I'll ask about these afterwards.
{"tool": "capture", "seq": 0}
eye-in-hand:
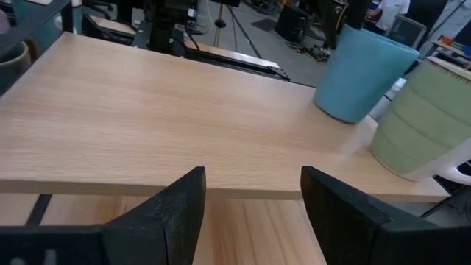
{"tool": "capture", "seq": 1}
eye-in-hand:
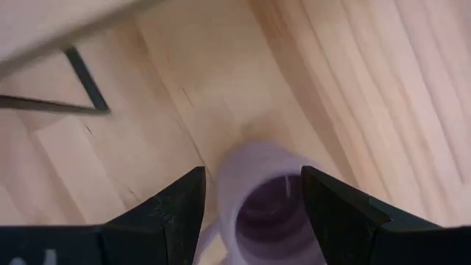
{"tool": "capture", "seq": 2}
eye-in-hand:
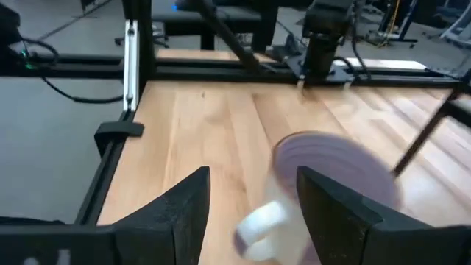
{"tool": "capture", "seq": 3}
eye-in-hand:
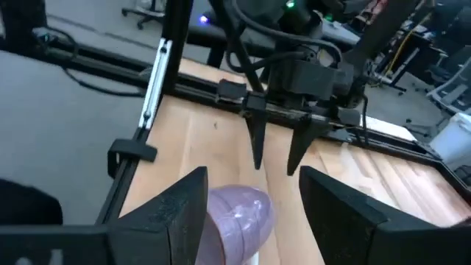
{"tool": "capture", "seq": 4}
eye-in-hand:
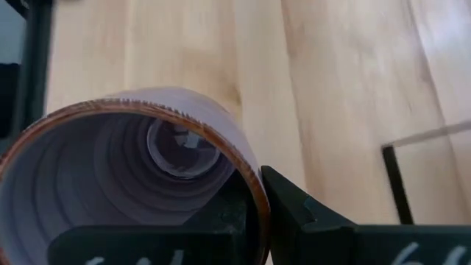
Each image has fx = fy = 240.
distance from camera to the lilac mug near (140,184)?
~131 millimeters
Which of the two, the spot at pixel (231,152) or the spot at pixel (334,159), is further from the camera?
the spot at pixel (334,159)
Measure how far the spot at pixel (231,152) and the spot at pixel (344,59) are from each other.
~200 millimeters
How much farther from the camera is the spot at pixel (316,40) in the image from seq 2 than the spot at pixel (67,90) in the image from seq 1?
241 millimeters
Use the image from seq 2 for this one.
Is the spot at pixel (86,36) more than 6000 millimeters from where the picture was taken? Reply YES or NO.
NO
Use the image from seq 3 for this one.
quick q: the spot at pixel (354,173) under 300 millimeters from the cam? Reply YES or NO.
NO
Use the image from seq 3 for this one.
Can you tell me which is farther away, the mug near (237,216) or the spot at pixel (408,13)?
the spot at pixel (408,13)
